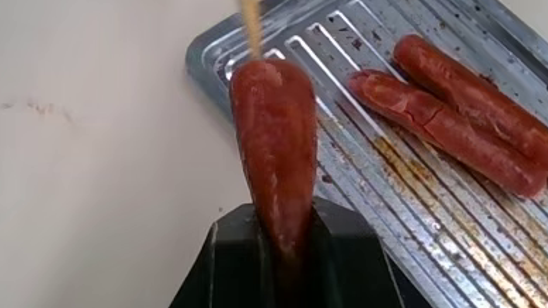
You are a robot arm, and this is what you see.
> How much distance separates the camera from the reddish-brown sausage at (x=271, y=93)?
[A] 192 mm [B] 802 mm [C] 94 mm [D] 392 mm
[C]
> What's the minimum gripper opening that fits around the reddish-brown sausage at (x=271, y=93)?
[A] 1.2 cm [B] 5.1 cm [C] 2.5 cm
[A]
